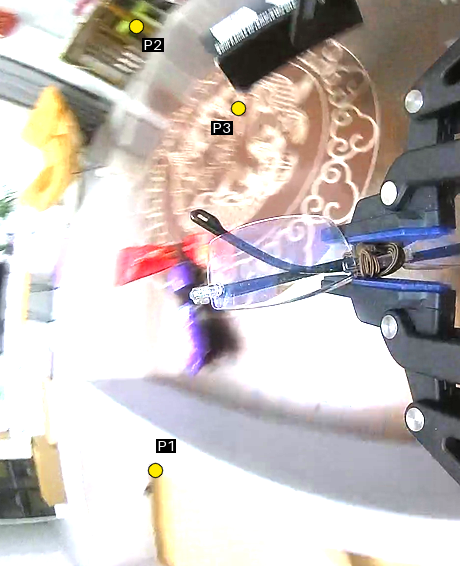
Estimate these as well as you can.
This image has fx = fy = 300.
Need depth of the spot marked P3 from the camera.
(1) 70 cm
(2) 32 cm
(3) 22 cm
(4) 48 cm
(2)
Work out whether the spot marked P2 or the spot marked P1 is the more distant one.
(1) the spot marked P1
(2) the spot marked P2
(2)
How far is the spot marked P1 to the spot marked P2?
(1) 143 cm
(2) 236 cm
(2)
